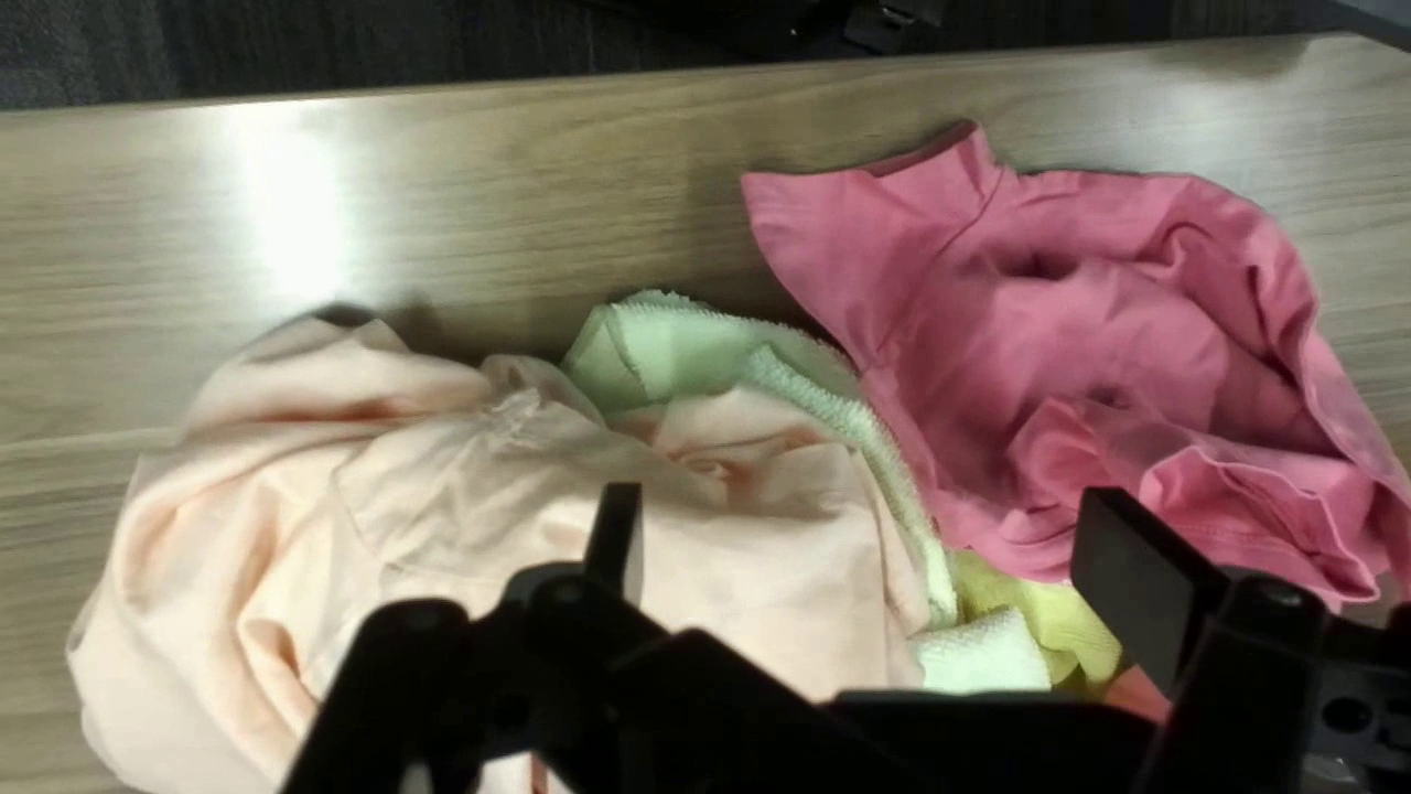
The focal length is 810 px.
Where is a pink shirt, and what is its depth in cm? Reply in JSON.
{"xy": [1058, 342], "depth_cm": 28.5}
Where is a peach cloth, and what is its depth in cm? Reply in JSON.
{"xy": [462, 485], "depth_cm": 22.0}
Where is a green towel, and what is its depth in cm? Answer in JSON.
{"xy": [682, 347], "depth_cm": 27.5}
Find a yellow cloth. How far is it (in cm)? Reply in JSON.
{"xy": [1064, 618], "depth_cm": 31.9}
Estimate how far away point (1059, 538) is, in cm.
28.2
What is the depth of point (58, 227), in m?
0.27
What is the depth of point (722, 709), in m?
0.08
